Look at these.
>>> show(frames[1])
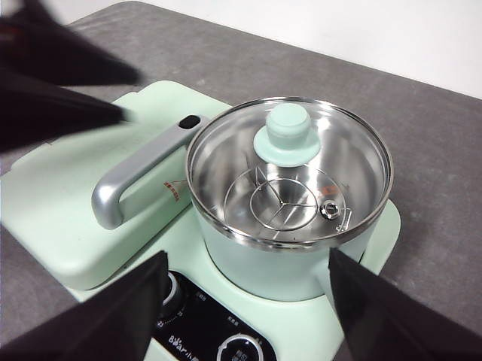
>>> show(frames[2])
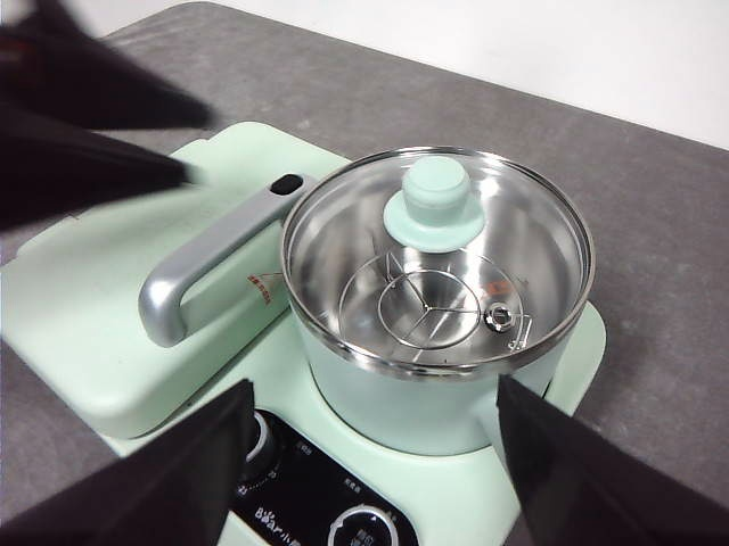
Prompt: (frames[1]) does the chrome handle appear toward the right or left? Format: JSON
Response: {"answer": "left"}

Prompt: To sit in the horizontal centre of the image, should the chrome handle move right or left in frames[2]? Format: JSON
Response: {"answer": "right"}

